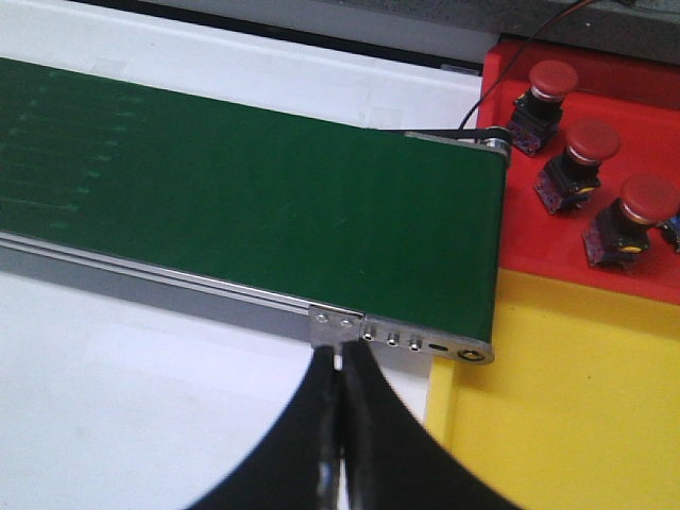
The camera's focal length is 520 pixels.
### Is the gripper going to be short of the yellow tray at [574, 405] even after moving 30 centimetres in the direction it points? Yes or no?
no

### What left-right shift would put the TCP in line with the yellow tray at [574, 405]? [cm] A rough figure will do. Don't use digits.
sixteen centimetres to the right

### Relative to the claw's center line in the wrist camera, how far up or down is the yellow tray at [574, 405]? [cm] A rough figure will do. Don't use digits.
sixteen centimetres down

